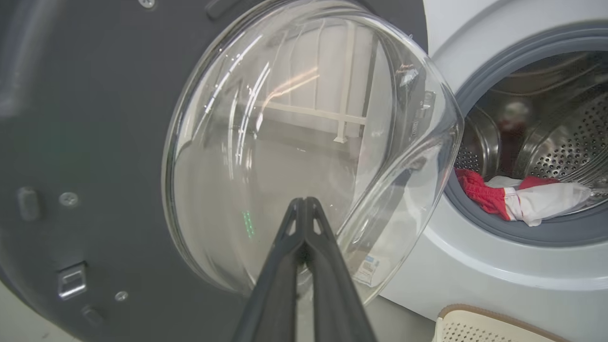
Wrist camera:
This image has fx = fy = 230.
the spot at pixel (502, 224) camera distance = 421 mm
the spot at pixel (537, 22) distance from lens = 283 mm
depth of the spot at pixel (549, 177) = 440 mm
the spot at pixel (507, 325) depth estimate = 458 mm
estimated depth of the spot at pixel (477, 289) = 476 mm
